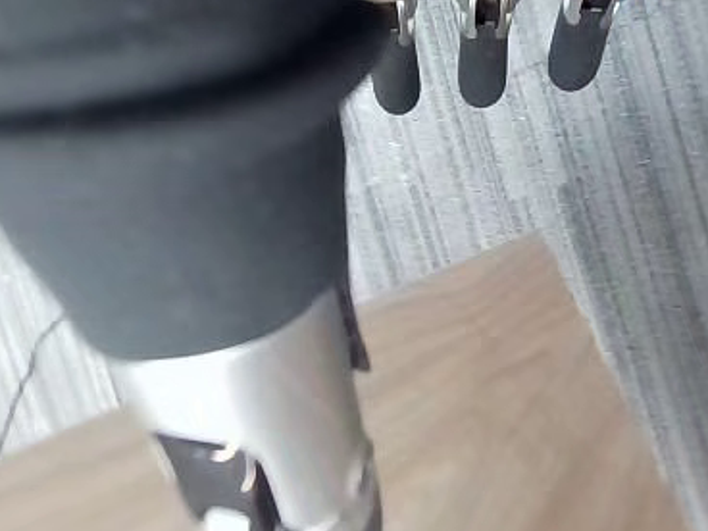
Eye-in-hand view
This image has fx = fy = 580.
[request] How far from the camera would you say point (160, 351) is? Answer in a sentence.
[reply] I'd say 68 mm.
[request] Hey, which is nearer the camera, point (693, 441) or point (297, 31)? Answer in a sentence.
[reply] Point (297, 31) is closer to the camera.
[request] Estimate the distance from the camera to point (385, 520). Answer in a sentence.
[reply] I'd estimate 287 mm.
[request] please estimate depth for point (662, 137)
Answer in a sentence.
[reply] It's roughly 554 mm from the lens.
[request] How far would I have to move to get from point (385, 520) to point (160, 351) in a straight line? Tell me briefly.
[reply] approx 249 mm
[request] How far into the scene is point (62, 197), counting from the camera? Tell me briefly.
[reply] Around 49 mm.
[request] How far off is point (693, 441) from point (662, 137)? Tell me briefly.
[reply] About 319 mm, straight-line.
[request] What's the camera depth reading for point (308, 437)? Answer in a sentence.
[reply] That's 79 mm.
